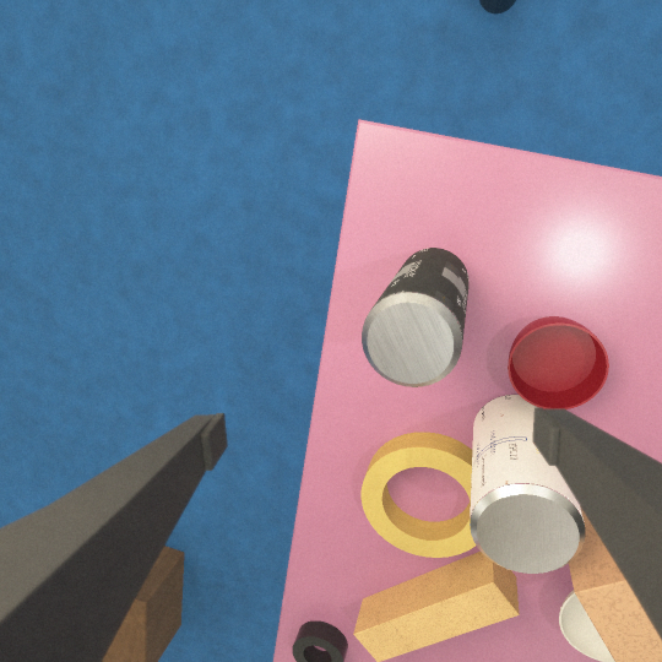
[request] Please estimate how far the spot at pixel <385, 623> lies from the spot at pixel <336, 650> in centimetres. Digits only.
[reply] 10.1
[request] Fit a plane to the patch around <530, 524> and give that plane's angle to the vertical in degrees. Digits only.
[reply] 90
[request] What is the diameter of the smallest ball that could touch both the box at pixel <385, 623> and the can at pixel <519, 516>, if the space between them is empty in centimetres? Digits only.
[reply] 9.1
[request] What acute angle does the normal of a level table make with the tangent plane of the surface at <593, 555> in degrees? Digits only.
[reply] 0
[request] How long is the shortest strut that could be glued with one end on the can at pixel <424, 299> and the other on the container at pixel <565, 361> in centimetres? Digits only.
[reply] 4.5
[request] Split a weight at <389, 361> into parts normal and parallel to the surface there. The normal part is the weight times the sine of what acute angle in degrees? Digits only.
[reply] 90
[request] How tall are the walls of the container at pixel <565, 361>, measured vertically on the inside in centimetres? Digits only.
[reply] 2.2
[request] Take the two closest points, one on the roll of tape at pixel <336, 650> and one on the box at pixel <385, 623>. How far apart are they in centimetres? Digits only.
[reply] 5.3
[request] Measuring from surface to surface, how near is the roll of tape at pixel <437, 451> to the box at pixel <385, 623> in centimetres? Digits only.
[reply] 2.3
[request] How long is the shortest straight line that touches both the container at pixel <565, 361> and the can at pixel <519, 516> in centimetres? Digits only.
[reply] 0.5
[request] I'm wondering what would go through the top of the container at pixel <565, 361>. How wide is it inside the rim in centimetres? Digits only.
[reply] 6.4
